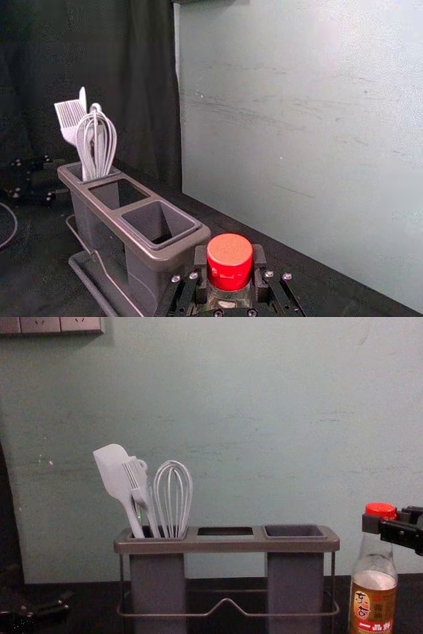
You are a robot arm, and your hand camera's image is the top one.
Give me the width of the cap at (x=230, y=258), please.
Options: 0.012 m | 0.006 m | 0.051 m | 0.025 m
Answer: 0.025 m
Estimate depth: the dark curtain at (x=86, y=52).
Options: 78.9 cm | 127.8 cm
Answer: 78.9 cm
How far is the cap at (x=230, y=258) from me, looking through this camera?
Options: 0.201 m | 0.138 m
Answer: 0.138 m
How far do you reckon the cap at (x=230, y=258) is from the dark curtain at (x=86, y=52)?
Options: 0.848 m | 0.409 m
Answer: 0.848 m
